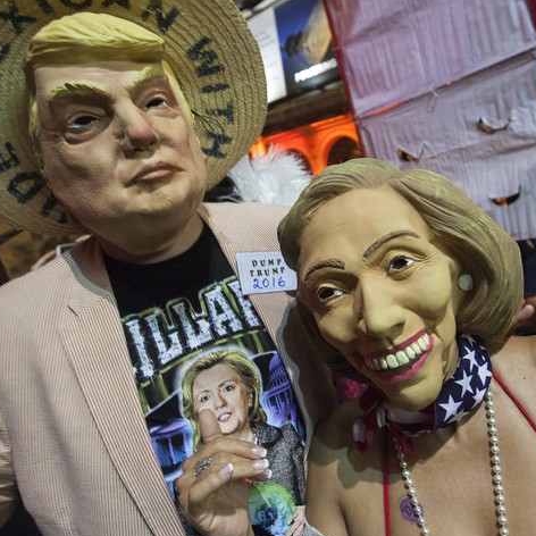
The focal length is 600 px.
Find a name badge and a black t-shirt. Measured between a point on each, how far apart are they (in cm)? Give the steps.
Name badge: pixel (265, 273), depth ≈ 80.0 cm
Black t-shirt: pixel (198, 331), depth ≈ 75.7 cm
Offset in the image plane ≈ 10.8 cm
Depth offset = 80.0 − 75.7 = 4.3 cm
Distance = √(offset in the image plane² + depth offset²) = √(10.8² + 4.3²) = 11.6 cm
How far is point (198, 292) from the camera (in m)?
0.781
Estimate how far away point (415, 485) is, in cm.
61.4
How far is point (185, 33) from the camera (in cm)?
79.3
